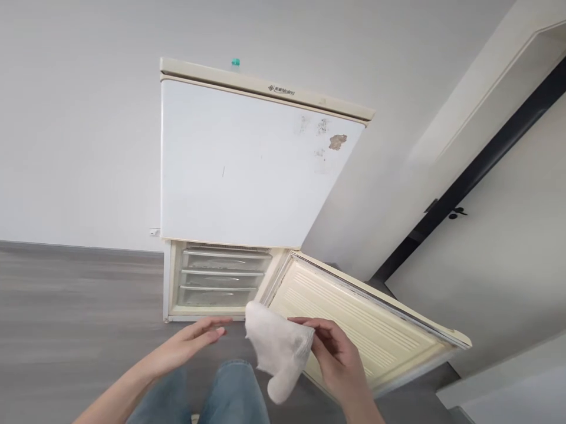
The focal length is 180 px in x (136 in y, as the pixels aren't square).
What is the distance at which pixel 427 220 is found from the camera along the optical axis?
5.207 feet

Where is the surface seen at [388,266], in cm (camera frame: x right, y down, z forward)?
(92.1, 64.9, 181.8)

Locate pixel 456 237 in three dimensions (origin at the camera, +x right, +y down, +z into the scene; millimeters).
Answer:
(1173, 235, 1478)

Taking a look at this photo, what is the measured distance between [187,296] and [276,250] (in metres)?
0.599

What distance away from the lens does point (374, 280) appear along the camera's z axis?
6.387 ft

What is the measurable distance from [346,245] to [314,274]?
0.996 metres

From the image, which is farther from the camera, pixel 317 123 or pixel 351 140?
pixel 351 140

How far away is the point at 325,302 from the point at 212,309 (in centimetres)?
68.3

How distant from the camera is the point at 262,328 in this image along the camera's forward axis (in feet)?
0.963

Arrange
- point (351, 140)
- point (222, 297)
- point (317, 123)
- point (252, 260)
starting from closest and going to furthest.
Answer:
point (317, 123)
point (351, 140)
point (252, 260)
point (222, 297)

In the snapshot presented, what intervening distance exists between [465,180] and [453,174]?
127mm

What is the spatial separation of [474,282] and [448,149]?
1.084m

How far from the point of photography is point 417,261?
1.706 m

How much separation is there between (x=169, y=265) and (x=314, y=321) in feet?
2.215

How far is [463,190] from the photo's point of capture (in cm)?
148.1

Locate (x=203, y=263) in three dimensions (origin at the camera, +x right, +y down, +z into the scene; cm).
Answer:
(-36.1, 31.1, 78.1)

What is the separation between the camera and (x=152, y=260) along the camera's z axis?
1176mm

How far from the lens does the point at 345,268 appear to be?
173.0cm

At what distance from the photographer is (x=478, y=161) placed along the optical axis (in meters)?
1.341

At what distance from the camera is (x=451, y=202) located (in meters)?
1.530

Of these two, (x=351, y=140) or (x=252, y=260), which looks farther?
(x=252, y=260)

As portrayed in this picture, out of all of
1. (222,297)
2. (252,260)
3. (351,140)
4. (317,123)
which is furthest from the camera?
(222,297)
